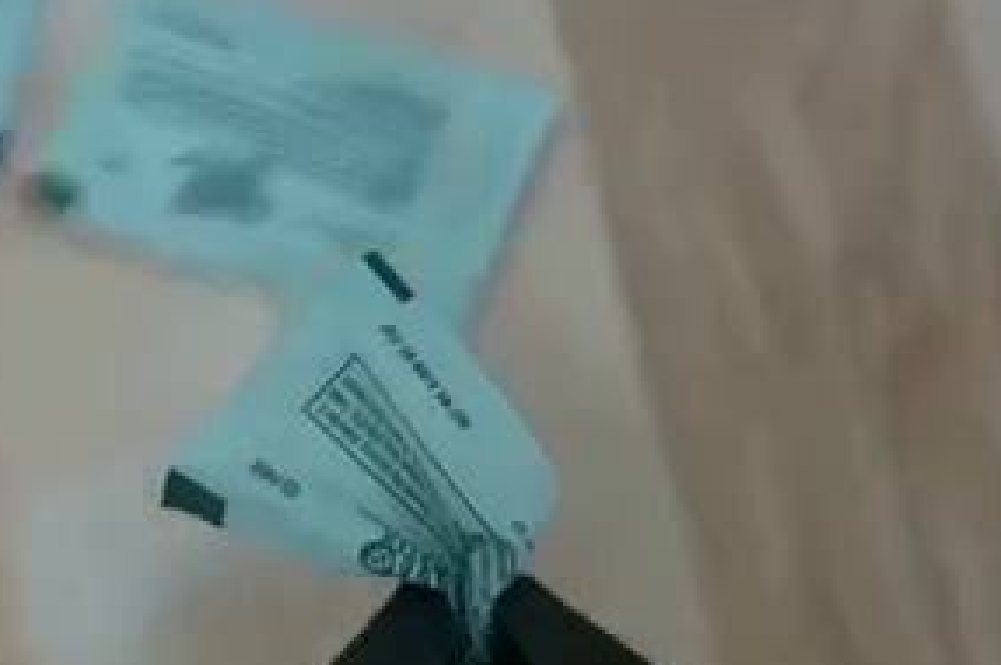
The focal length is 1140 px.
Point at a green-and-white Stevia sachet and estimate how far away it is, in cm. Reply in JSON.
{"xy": [278, 145], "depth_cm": 14.8}
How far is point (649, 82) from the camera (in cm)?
14.2
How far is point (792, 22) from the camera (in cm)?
13.9
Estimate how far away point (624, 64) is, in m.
0.143
